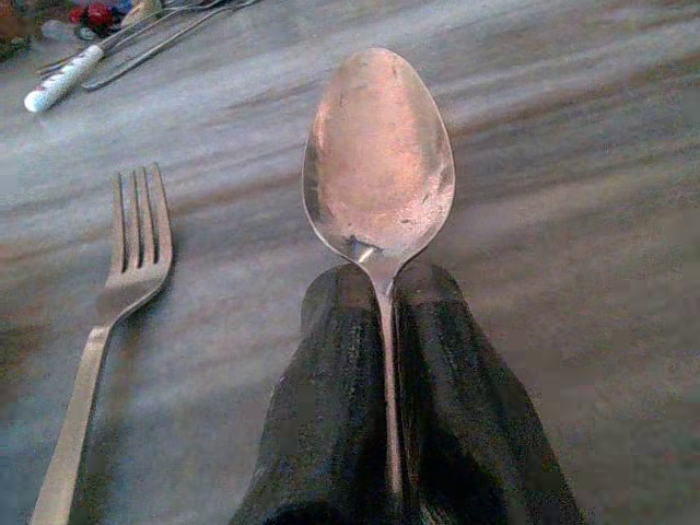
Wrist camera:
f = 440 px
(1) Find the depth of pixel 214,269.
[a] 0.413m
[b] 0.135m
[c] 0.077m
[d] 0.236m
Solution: b
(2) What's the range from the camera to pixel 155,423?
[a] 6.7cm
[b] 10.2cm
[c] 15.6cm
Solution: b
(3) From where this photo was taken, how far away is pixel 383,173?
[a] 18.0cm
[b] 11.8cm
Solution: b
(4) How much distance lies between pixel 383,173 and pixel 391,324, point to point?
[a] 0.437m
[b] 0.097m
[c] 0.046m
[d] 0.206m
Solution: c
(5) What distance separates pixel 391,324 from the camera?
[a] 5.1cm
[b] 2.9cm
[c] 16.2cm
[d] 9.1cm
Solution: d
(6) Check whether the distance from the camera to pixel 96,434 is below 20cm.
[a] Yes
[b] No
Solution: a
